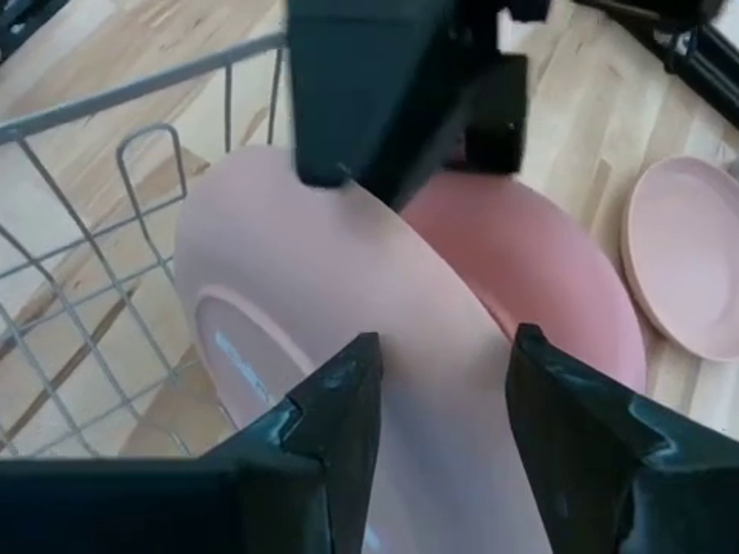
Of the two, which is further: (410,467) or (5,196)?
(5,196)

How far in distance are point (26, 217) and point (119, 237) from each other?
0.048m

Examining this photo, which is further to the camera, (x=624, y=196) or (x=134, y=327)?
(x=624, y=196)

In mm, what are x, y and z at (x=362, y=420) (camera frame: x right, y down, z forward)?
(-1, 24, 82)

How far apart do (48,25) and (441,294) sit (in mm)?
332

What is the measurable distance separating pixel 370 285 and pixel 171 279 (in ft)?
0.740

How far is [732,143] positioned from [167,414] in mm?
601

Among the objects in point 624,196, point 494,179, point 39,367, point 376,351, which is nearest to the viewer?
point 376,351

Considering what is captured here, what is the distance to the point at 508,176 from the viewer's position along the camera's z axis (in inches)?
7.48

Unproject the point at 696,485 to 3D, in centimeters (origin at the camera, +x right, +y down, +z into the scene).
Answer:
(3.1, 2.0, 4.6)

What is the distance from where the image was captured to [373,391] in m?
0.092

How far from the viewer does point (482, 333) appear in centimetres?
10.4

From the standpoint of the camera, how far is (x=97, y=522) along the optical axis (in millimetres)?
36

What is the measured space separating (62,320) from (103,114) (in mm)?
127

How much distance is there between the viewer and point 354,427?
0.251ft

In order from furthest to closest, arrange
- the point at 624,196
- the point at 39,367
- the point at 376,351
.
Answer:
the point at 624,196 → the point at 39,367 → the point at 376,351

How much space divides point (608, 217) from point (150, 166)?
37.1 cm

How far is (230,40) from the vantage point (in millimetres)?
348

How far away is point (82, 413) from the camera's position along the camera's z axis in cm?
27.7

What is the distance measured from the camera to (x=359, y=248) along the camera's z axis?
0.376 ft

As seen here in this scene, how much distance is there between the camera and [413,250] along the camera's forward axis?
0.109 m

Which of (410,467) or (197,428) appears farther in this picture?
(197,428)

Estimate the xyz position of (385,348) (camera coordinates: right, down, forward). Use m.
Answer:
(0.004, 0.016, 0.111)
